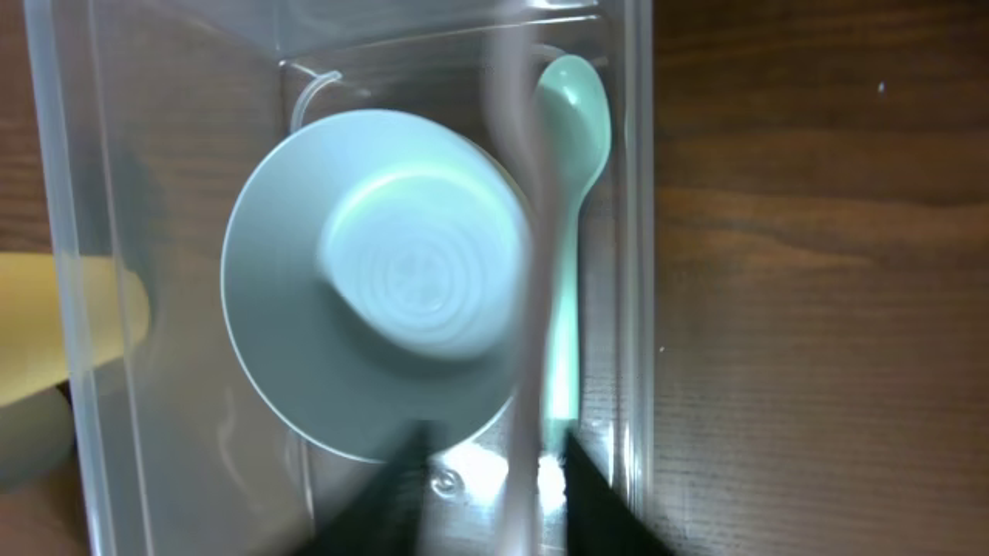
Query: Quick one: lateral offset from the jaws to the spoon at (572, 99)?
1: left 3.1 centimetres
2: right 3.1 centimetres
Result: 2: right 3.1 centimetres
Query: Would the spoon at (572, 99) remain out ahead of the end effector after it moves 10 centimetres forward?
1: Yes
2: No
Result: 1: Yes
Query: Work out whether, in its camera frame, the gripper shifts up or down to point straight at the container at (173, 77).
1: down
2: up
Result: 2: up
Query: Tell me how far into the scene the container at (173, 77) sits, measured from the camera.
1: 25.9 centimetres
2: 12.6 centimetres
3: 6.1 centimetres
4: 3.0 centimetres
Result: 1: 25.9 centimetres
